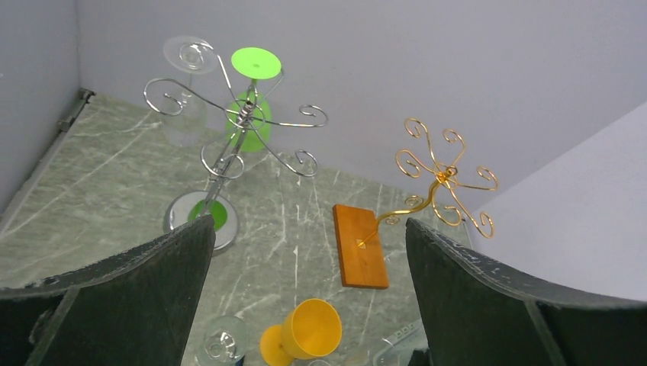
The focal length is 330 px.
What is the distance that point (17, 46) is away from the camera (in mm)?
475

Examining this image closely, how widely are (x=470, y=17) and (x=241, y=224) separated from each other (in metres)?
0.63

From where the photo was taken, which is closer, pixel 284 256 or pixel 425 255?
pixel 425 255

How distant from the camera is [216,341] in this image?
0.57 m

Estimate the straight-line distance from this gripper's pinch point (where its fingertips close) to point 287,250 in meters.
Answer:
0.61

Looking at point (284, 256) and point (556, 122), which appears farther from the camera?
point (556, 122)

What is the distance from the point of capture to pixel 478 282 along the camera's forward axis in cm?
8.0

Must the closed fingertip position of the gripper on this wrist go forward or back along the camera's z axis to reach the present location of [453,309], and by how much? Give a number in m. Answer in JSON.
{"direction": "back", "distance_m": 0.055}

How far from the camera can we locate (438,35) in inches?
26.17

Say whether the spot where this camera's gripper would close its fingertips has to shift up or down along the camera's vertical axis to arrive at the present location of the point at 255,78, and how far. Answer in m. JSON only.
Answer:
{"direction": "up", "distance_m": 0.177}

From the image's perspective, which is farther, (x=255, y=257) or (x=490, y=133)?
(x=490, y=133)

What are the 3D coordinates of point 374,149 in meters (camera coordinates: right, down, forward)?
(0.143, -0.098, 0.913)

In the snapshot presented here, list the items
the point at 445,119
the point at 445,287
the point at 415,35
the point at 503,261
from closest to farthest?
the point at 445,287
the point at 415,35
the point at 445,119
the point at 503,261

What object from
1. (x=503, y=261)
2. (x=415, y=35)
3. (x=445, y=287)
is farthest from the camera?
(x=503, y=261)

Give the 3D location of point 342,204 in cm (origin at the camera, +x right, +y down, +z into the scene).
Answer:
(5.3, 5.3, 89.6)

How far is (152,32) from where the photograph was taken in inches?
25.74

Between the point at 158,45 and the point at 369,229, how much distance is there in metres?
0.64

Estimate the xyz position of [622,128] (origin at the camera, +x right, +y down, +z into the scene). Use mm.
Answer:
(750, -142, 815)

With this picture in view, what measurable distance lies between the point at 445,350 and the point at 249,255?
0.63m

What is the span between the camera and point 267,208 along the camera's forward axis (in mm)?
777

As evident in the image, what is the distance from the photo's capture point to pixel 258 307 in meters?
0.64

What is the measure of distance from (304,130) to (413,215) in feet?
1.41

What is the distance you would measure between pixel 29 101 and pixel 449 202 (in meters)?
1.10

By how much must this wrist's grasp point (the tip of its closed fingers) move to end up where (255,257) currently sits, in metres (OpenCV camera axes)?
(-0.134, 0.135, 0.546)

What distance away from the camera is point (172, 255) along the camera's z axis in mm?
108

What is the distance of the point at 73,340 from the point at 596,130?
3.669 ft

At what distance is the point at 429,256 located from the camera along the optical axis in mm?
115
